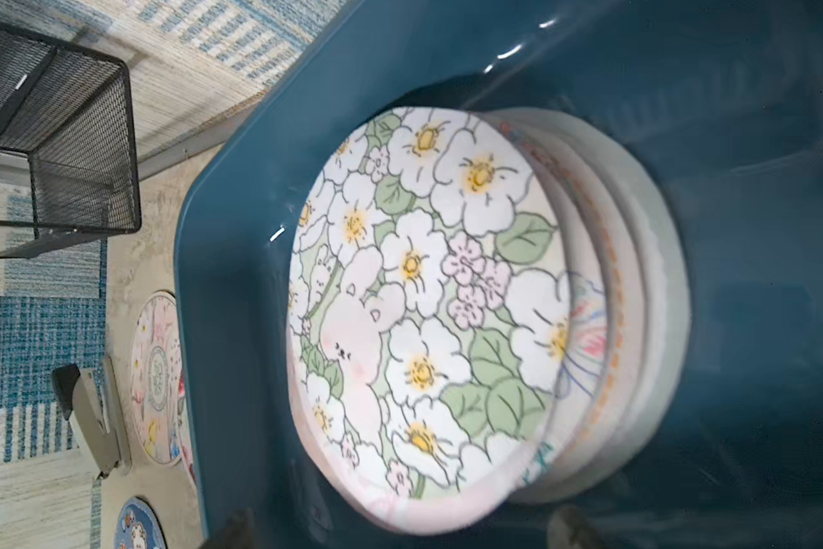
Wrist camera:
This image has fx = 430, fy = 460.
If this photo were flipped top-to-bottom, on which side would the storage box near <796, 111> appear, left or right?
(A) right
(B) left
A
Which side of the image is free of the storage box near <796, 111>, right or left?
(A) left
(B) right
A
